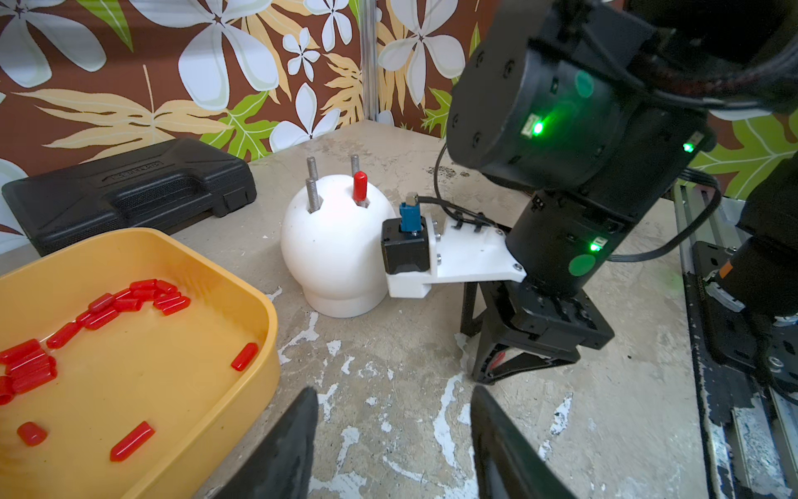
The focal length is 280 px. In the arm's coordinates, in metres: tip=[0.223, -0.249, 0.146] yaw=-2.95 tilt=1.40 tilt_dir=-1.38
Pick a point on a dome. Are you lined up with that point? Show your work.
Dome: pixel (334, 246)
Spot straight below the gripper: below the picture
Error right in the picture ~ -0.052 m
Error up in the picture ~ 0.145 m
Picture right, in the arm's axes = (cos(yaw), sin(yaw)) = (cos(-2.95), sin(-2.95)) = (-0.982, -0.190)
Picture up, in the arm's axes = (-sin(yaw), cos(yaw)) = (0.190, -0.982)
Move = error right * picture right + error up * picture up = -0.052 * (-0.982, -0.190) + 0.145 * (0.190, -0.982) = (0.079, -0.133) m
New position = tip + move = (0.223, -0.249) + (0.079, -0.133) = (0.302, -0.382) m
Distance to move = sqrt(0.079**2 + (-0.133)**2) = 0.155 m
Lined up (within 0.02 m)? 0.155 >= 0.02, so no
